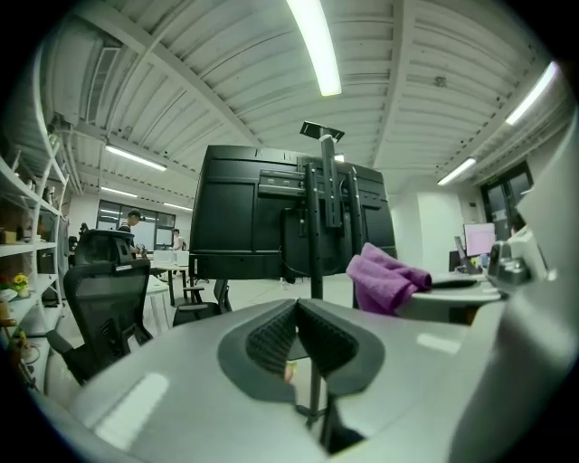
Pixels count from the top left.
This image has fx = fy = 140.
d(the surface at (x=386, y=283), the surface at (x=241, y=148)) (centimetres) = 82
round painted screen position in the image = No round painted screen in view.
